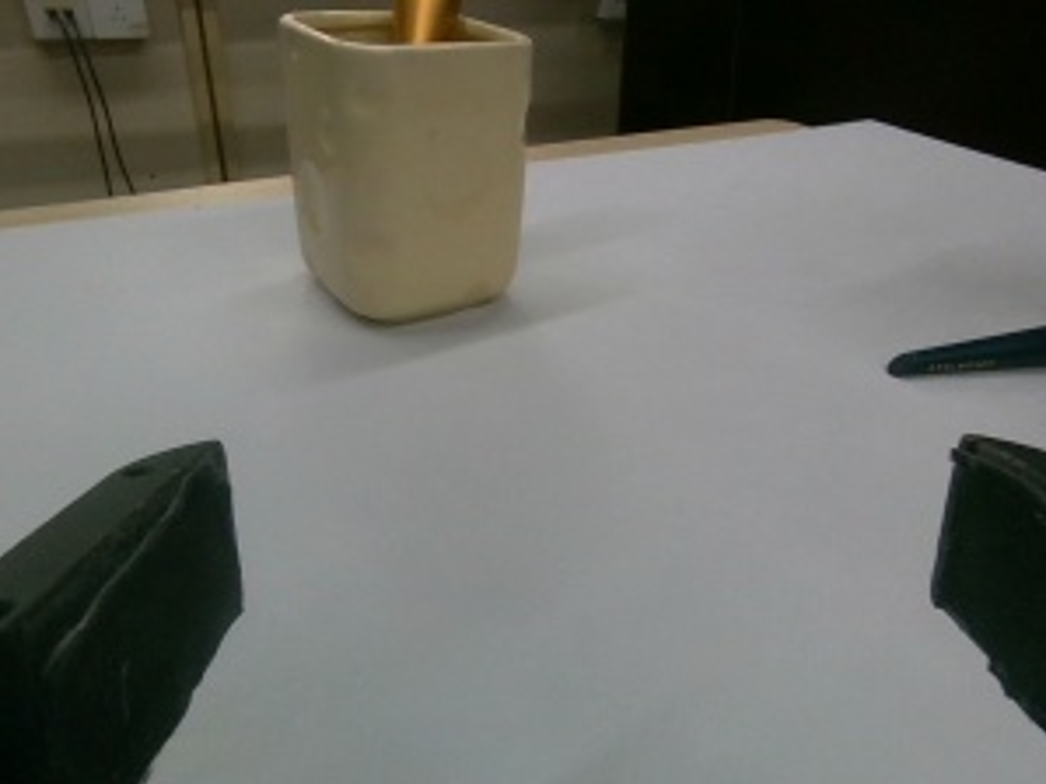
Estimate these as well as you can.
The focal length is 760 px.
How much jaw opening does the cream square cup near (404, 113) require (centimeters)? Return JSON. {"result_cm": 9}
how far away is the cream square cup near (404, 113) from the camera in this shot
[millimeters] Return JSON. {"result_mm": 267}
